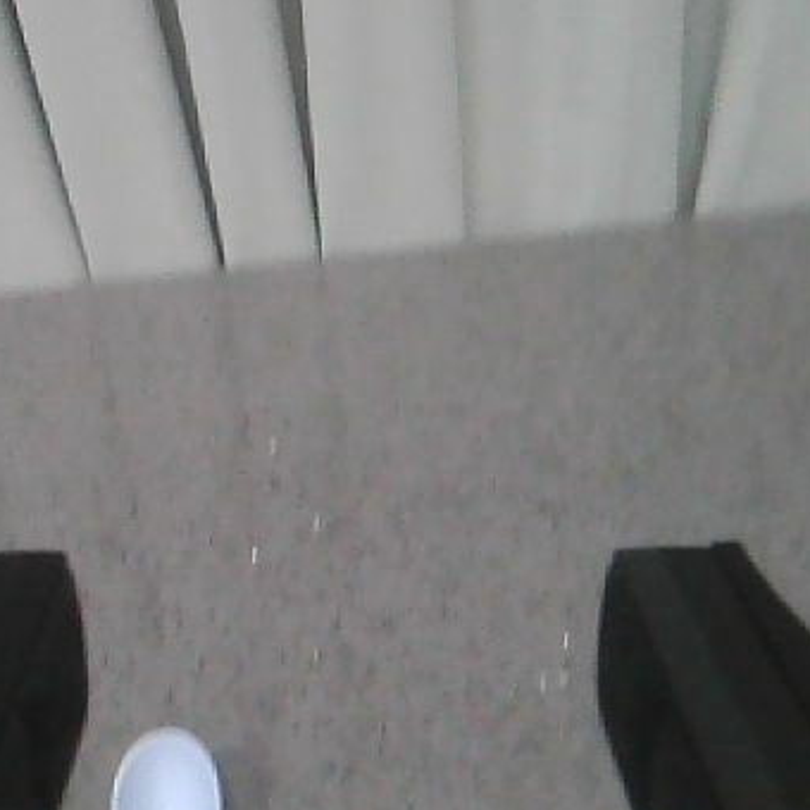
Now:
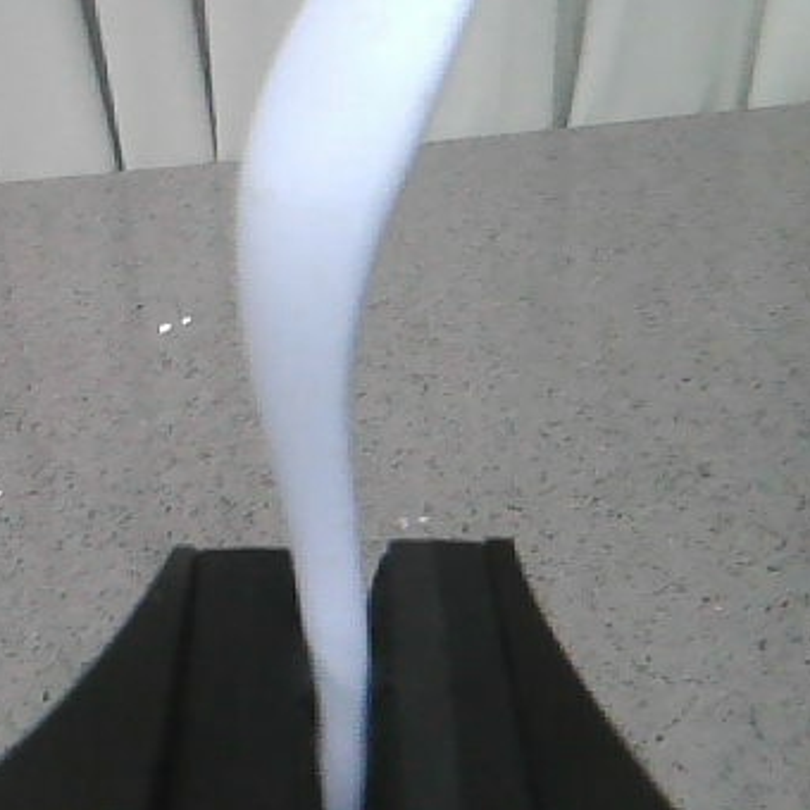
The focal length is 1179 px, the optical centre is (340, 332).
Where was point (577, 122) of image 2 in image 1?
[703, 221]
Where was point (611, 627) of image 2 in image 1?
out of view
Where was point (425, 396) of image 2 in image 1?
[556, 529]
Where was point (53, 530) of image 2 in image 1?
[161, 681]
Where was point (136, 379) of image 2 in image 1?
[245, 505]
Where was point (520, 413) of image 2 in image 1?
hidden
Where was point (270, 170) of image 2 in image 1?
moved
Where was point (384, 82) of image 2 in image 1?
moved
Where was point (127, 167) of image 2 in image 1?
[230, 265]
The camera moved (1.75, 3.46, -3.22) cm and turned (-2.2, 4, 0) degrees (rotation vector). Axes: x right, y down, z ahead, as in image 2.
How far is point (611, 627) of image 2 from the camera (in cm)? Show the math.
Same point in image 1: out of view, so can't triangulate
Depth ≈ 43.2 cm
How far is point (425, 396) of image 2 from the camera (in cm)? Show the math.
Same point in image 1: (556, 529)
Lens distortion: small
Without the rotation = (556, 529) rotated by (2.2, -4, 0) degrees = (471, 481)
Parallax in y = 481 − 396 = 85 px
Pixels from centre = 481 − 332 = 149 px
Depth = (focal length × move down − pixels from centre × move ahead) / parallax = (1179 × 3.46 − 149 × (-3.22)) / 85 = (4079.34 − (-479.78)) / 85 = 4559.12 / 85 = 53.6 cm
